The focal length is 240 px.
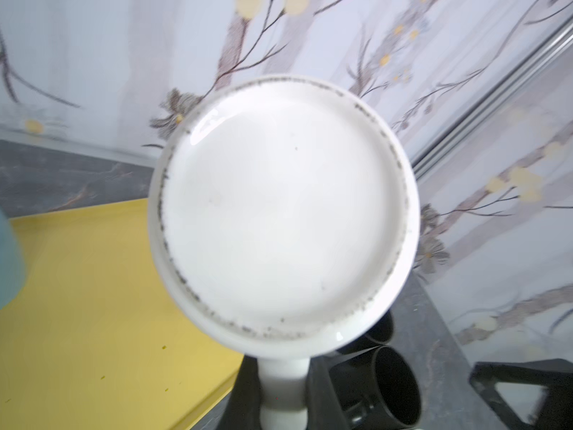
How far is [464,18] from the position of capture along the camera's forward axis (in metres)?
0.46

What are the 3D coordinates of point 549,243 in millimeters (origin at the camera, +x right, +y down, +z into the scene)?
(595, 59, 544)

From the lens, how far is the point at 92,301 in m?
0.26

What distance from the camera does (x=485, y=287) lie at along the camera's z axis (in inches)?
24.73

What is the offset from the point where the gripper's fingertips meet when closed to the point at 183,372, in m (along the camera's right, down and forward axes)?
(-0.113, 0.114, 0.173)

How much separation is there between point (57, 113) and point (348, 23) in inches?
18.63

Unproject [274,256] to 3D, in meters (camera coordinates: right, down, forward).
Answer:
(-0.003, 0.010, 0.065)

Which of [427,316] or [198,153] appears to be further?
[427,316]

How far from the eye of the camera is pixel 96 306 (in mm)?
260

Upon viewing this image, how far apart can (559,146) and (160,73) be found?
830 mm

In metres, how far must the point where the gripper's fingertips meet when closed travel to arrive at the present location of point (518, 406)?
0.17

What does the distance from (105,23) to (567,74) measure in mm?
899

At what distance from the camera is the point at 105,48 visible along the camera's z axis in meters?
0.32

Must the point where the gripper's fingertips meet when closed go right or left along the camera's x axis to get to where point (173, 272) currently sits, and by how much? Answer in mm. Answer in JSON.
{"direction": "left", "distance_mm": 27}

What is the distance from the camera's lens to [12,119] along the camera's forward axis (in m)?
0.34

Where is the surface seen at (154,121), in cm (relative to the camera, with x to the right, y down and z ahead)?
(-22.5, -15.0, 40.7)

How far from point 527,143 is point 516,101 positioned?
108 mm

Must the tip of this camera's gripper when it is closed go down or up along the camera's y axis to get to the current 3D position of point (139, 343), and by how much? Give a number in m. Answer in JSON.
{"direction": "down", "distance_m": 0.081}

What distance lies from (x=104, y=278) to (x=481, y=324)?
827mm

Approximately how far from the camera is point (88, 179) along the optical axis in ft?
1.12

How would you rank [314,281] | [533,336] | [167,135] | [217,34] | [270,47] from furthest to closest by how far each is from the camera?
[533,336]
[167,135]
[270,47]
[217,34]
[314,281]

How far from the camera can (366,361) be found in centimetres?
30.2

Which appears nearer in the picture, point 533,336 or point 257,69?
point 257,69

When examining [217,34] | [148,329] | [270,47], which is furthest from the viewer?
[270,47]

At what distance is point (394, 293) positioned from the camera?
0.206ft

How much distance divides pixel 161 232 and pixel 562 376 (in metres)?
0.25

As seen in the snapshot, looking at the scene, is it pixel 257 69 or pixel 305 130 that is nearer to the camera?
pixel 305 130
